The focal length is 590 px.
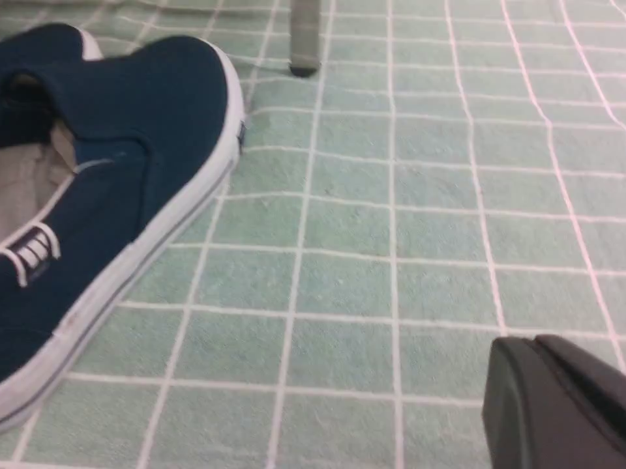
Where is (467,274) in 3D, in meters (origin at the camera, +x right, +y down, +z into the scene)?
(0.077, 0.020, 0.300)

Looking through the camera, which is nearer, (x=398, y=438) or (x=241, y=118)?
(x=398, y=438)

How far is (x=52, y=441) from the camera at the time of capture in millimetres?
233

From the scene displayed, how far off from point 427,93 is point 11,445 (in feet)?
1.08

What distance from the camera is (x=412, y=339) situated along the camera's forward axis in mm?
271

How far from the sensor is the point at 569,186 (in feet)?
1.15

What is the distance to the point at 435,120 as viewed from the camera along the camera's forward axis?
15.57 inches

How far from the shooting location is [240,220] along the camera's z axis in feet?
1.07

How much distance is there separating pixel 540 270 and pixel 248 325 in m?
0.15

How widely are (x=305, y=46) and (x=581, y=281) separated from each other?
236mm

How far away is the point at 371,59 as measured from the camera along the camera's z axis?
1.481ft

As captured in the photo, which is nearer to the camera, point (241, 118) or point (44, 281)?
point (44, 281)

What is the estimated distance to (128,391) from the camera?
250mm

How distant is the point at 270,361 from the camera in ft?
0.86

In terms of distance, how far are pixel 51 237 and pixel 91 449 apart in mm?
87

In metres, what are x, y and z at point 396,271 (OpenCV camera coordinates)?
(0.042, 0.019, 0.300)

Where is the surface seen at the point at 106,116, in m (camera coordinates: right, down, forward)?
(-0.097, -0.056, 0.274)

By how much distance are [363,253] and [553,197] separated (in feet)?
0.39

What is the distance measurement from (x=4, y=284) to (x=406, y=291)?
17.8 centimetres

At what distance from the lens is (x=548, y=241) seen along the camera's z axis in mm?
318

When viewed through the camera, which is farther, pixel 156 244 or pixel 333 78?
pixel 333 78
